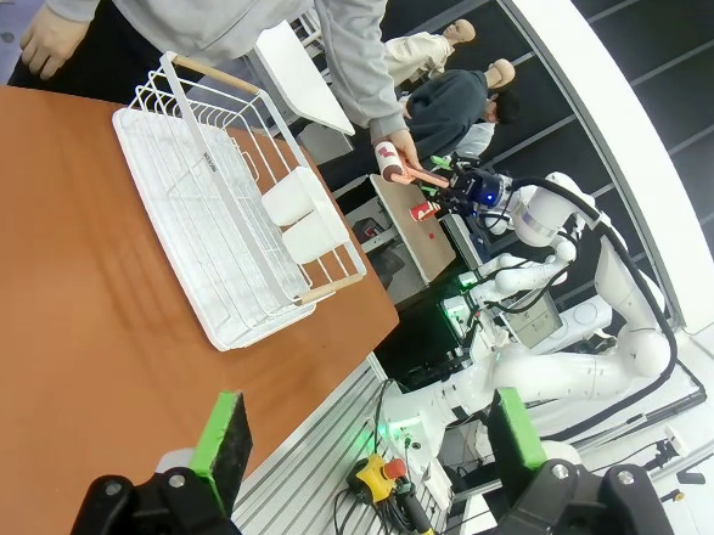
the surface at (170, 135) camera range:
26.5 inches
the surface at (3, 405) depth estimate:
10.9 inches
estimated depth of the surface at (640, 435):
103.2 inches
Distance (the surface at (444, 513), the surface at (241, 358)):
32.8 inches
camera distance the surface at (444, 513) minus the surface at (40, 479):
31.4 inches
depth of the surface at (468, 63):
148.2 inches
